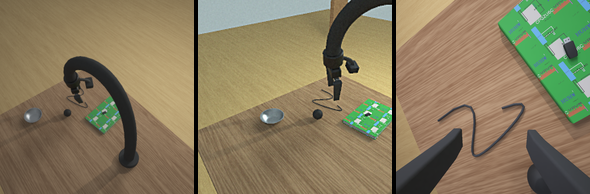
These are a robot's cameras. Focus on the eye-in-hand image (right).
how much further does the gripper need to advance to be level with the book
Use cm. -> 6.1cm
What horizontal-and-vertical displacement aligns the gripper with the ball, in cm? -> Right by 5.7cm, down by 7.4cm
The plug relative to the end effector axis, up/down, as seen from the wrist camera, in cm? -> Up by 10.4cm
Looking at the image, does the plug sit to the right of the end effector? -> Yes
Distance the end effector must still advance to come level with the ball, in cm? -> 1.4cm
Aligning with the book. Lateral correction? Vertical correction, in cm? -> Right by 7.7cm, up by 9.8cm
